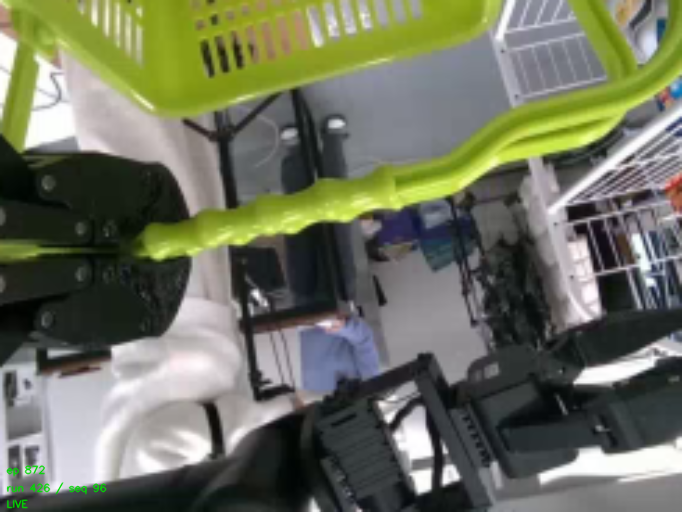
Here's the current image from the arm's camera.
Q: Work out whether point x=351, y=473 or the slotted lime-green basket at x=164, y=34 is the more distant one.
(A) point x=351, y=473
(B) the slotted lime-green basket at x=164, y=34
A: B
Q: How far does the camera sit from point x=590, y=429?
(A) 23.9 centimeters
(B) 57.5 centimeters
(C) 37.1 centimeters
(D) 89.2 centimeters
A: A
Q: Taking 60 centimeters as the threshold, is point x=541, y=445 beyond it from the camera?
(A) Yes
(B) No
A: B
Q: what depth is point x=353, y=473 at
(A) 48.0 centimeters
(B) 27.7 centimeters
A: B
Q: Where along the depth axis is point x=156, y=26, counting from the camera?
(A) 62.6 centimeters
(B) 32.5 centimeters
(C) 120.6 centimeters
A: B
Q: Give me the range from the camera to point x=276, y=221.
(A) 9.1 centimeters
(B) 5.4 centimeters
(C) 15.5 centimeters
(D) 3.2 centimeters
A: C
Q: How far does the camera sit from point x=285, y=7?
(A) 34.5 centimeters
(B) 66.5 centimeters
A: A
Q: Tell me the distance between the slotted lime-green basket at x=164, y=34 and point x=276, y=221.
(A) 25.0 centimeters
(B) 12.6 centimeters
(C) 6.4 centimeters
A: A
